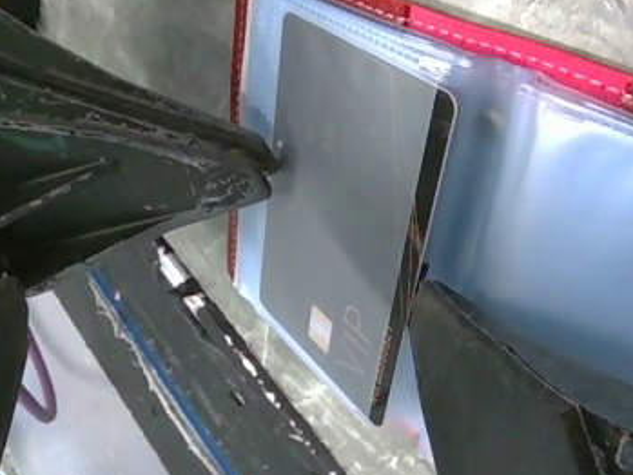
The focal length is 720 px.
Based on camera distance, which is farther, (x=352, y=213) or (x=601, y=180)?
(x=352, y=213)

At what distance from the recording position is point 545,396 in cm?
8.9

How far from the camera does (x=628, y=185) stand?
0.119 meters

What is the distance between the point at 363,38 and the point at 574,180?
2.02 inches

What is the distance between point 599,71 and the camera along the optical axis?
4.74 inches

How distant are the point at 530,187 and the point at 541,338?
29mm

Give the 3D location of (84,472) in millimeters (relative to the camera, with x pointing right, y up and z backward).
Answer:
(-154, -155, -464)

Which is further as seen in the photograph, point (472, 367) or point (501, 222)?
point (501, 222)

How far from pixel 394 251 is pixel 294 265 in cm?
3.8

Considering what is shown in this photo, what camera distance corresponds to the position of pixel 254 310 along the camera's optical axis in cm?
23.2

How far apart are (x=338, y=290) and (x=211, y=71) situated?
7.8 cm

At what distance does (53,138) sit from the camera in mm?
161

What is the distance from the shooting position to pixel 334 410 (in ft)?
0.706

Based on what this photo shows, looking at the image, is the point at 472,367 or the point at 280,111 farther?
the point at 280,111

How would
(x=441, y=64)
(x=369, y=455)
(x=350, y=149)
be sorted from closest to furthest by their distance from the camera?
(x=441, y=64) → (x=350, y=149) → (x=369, y=455)

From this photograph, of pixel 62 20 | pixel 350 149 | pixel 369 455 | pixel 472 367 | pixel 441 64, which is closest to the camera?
pixel 472 367

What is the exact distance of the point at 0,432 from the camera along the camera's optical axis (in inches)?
5.06

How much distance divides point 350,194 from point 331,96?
0.022 m

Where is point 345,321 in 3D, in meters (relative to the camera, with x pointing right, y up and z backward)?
(0.007, -0.020, -0.176)

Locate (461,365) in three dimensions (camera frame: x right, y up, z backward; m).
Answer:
(0.023, -0.021, -0.119)

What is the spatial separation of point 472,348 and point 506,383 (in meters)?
0.015

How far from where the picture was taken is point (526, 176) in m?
0.130

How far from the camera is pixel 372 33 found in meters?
0.146
